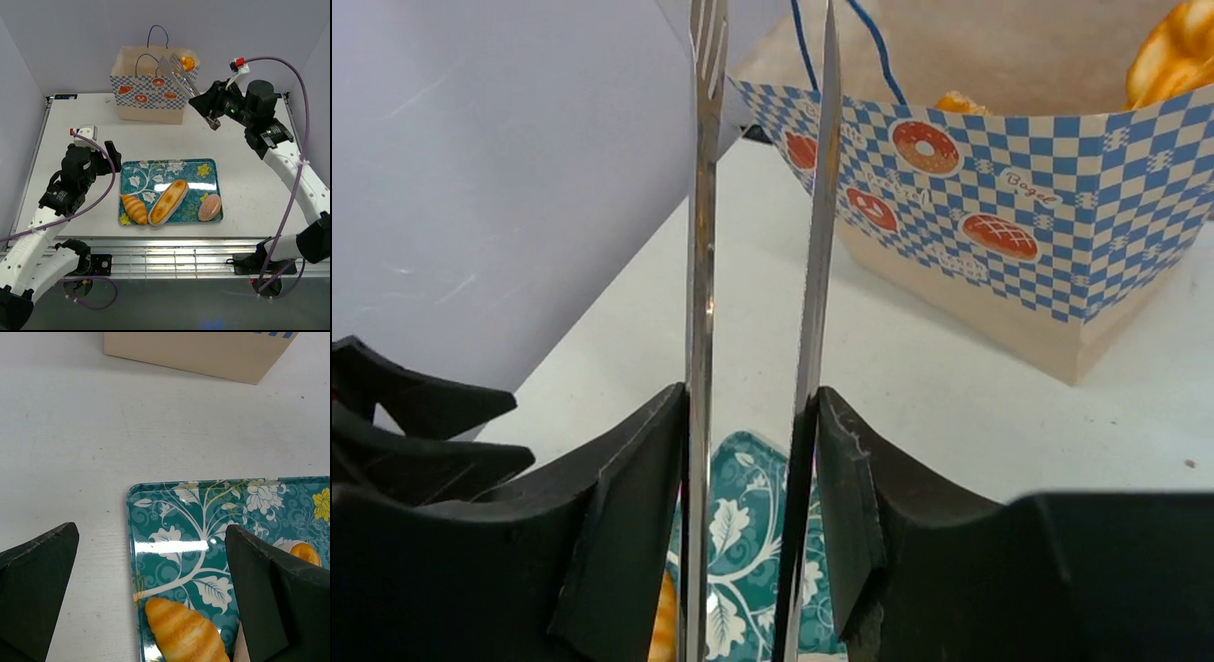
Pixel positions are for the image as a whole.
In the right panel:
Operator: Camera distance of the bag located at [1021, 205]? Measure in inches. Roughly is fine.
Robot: The bag located at [1021, 205] sits about 13 in away.
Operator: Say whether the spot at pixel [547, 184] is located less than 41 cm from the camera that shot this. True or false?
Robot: False
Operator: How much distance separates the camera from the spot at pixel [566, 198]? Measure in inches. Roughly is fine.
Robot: The spot at pixel [566, 198] sits about 30 in away.
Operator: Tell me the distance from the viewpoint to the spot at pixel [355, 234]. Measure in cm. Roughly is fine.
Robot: 62 cm from the camera.
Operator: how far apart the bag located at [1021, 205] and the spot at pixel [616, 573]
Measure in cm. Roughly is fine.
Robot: approx 32 cm
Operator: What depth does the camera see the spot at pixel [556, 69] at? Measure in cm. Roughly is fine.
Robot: 70 cm or so.
